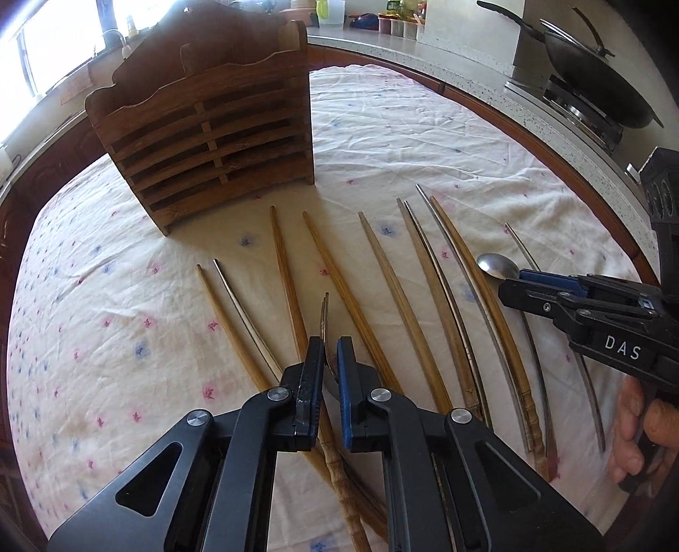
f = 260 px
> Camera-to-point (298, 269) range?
168 millimeters
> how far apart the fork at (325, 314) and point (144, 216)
201 millimeters
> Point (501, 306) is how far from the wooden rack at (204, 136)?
230 millimeters
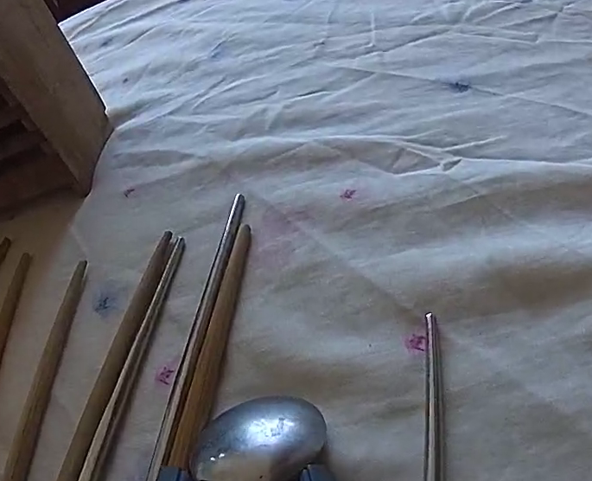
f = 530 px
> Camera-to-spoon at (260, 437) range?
120 millimeters
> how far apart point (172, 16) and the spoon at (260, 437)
335 millimeters
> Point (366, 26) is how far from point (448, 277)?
171 millimeters
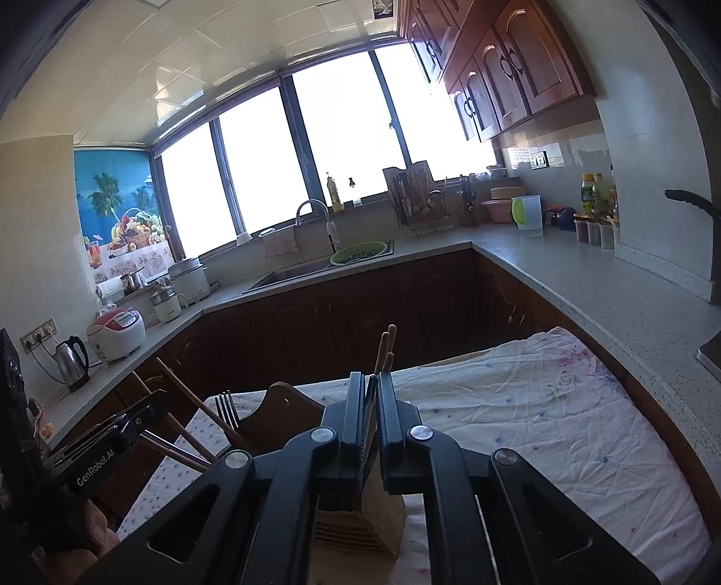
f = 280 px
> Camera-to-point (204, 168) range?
1735 millimeters
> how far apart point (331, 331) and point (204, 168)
1716 millimeters
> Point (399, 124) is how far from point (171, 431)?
2182 millimeters
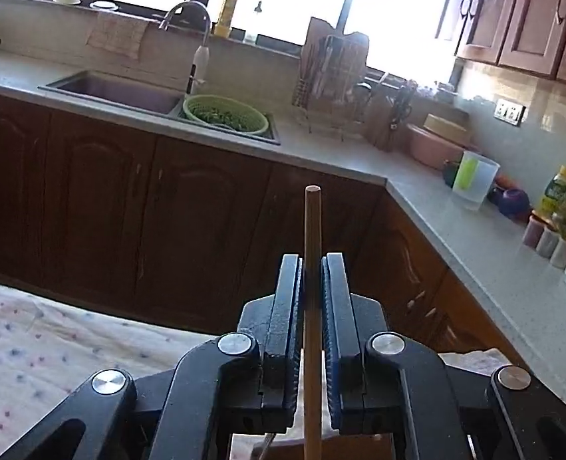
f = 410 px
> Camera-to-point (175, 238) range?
1285 millimeters
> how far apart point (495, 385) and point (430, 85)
1899 millimeters
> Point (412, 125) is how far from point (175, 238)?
1056 millimeters
